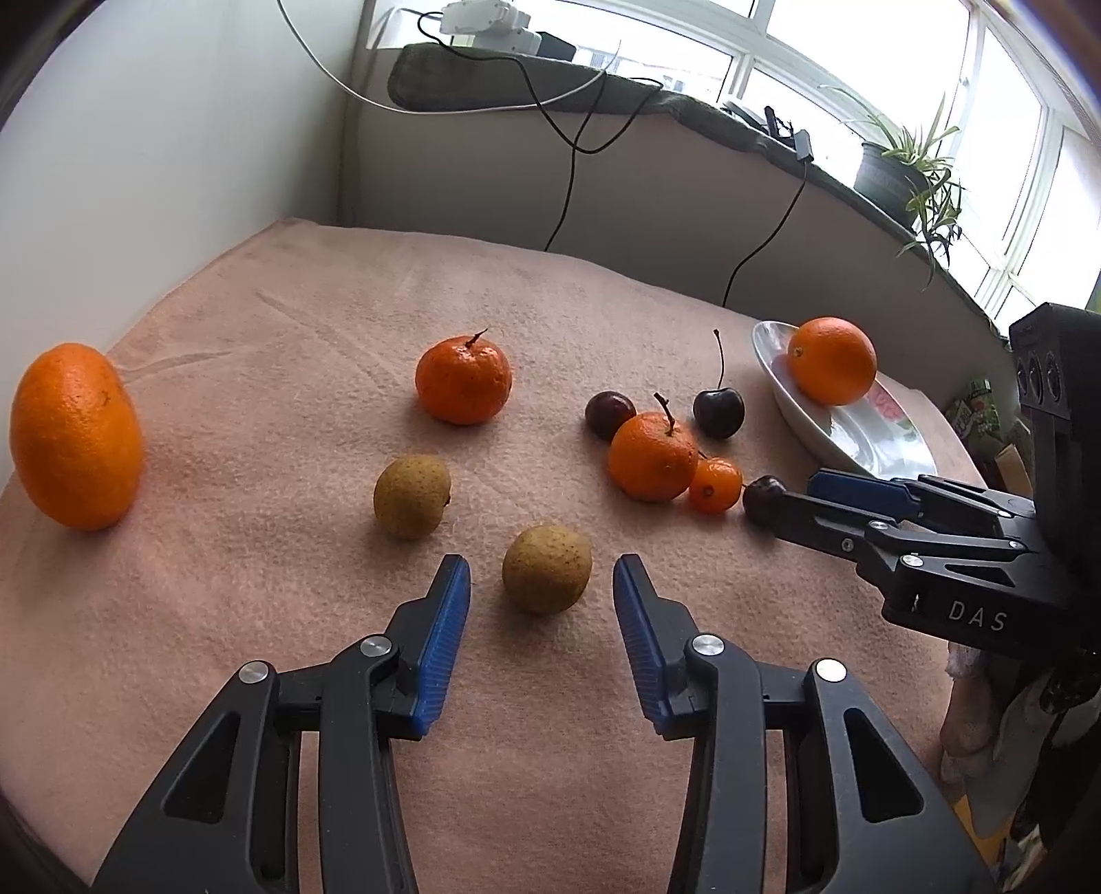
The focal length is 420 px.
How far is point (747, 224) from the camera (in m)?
0.412
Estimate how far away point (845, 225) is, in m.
0.394
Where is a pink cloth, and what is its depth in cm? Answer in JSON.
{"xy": [275, 331], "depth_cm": 19.4}
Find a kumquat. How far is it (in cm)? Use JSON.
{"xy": [715, 485], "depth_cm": 16.7}
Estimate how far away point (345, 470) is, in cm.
14.8
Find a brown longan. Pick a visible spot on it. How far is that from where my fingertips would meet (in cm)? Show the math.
Where the fingertips would meet: at (541, 568), depth ≈ 13.1 cm
Brown longan: at (546, 567), depth ≈ 11.8 cm
Ahead = object depth - fingertip depth = 11.8 - 13.1 = -1.3 cm
Right of the fingertips ≈ 0.1 cm
Down from the fingertips ≈ -0.4 cm
Total distance = sqrt(ahead^2 + right^2 + down^2) = sqrt((-1.3)^2 + 0.1^2 + (-0.4)^2) = 1.4 cm
